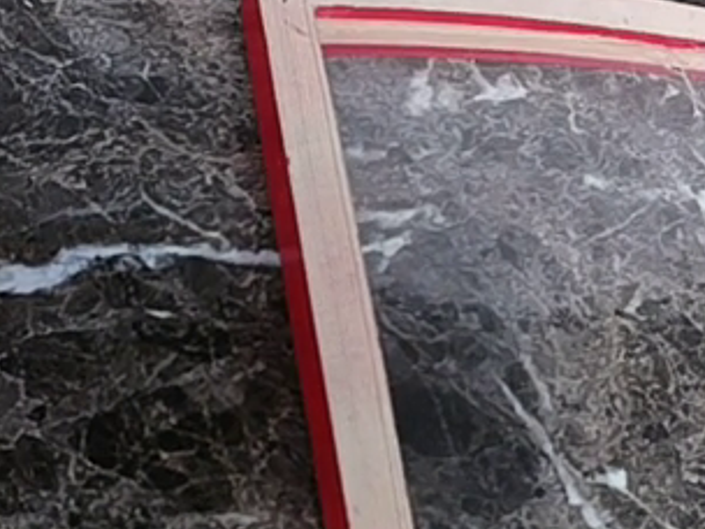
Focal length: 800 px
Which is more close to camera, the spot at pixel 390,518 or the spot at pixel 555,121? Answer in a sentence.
Comparing the spot at pixel 390,518 and the spot at pixel 555,121, the smaller distance from the camera belongs to the spot at pixel 390,518.
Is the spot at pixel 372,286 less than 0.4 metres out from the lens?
yes
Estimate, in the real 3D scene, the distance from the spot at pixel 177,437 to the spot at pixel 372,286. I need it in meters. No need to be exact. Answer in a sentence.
The distance from the spot at pixel 177,437 to the spot at pixel 372,286 is 0.07 metres.
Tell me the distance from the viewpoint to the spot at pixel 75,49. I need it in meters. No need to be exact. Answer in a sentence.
The distance from the camera to the spot at pixel 75,49 is 0.21 metres.
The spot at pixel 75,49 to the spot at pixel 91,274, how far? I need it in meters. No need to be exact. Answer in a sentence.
The spot at pixel 91,274 lies at a distance from the spot at pixel 75,49 of about 0.07 metres.
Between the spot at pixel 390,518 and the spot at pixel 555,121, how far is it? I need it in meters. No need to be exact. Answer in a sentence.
A string stretched from the spot at pixel 555,121 to the spot at pixel 390,518 would measure 0.14 metres.
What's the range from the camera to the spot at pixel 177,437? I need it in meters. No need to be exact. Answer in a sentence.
From the look of it, the spot at pixel 177,437 is 0.19 metres from the camera.
